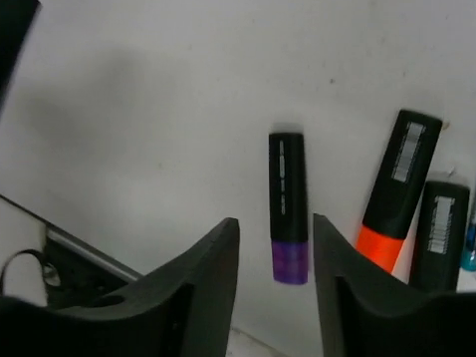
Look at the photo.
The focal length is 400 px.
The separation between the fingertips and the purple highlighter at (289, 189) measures 4.3 inches.
